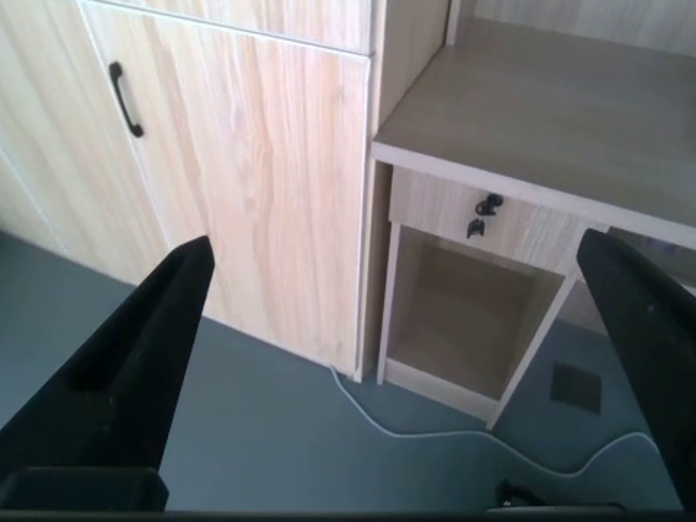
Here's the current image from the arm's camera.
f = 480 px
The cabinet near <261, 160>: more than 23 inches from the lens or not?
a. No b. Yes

b

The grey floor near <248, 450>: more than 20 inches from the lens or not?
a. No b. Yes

b

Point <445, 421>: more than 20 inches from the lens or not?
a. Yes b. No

a

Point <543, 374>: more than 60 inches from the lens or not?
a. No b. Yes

a

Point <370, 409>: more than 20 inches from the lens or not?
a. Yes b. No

a

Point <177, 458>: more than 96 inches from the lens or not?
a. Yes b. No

b

